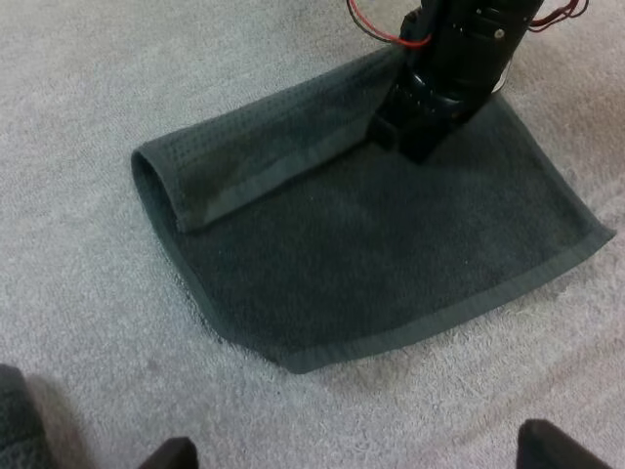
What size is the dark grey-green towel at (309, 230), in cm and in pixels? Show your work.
Real span ≈ 27.8 cm
Edge pixels: (186, 280), (534, 142)
Span in pixels = √((534 − 186)² + (280 − 142)²) = 374 px
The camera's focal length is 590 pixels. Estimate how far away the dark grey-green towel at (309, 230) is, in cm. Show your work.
Depth = focal length × real span / span in pixels = 590 × 27.8 / 374 = 43.9 cm
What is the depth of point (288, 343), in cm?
39.5
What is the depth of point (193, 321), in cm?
38.9
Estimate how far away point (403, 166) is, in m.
0.447
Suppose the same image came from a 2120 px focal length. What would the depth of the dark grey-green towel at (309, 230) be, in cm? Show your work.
Depth = focal length × real span / span in pixels = 2120 × 27.8 / 374 = 157.6 cm
